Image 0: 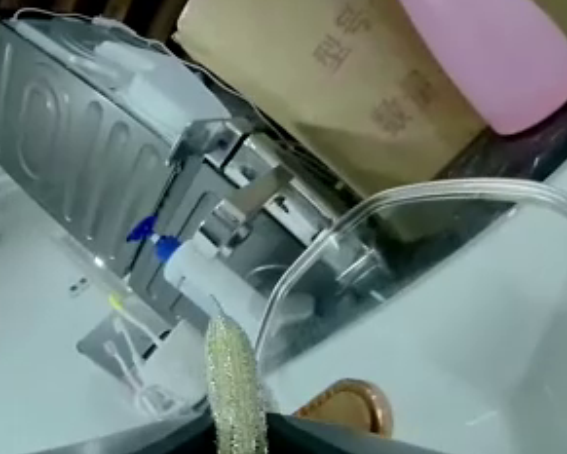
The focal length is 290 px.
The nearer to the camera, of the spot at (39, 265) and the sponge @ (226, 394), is the sponge @ (226, 394).
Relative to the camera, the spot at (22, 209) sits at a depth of 206.5 centimeters.
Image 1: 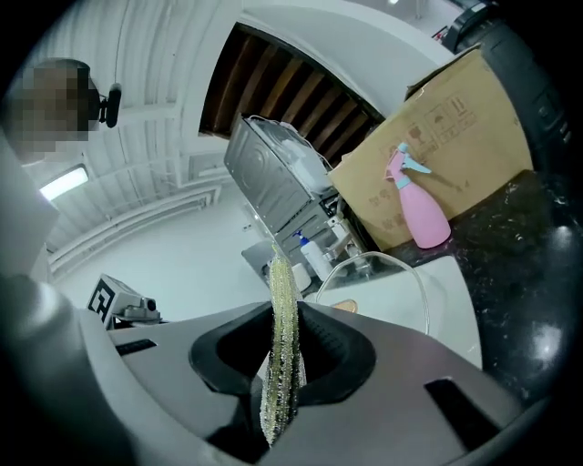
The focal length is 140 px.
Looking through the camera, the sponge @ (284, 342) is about 7.8 centimeters away.
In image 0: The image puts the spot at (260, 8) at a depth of 23.1 centimeters.
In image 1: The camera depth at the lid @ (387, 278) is 27.1 centimeters.
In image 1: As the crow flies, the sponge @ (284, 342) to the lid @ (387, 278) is 30.2 centimeters.
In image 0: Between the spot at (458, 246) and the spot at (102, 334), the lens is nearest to the spot at (458, 246).
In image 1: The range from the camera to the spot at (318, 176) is 79.6 centimeters.
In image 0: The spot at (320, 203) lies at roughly 25.0 centimeters from the camera.
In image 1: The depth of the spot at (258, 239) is 262.0 centimeters.
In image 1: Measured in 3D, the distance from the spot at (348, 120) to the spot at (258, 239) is 249.3 centimeters.
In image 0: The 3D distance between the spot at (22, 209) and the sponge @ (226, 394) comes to 303.9 centimeters.
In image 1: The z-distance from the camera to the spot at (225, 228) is 239.6 centimeters.
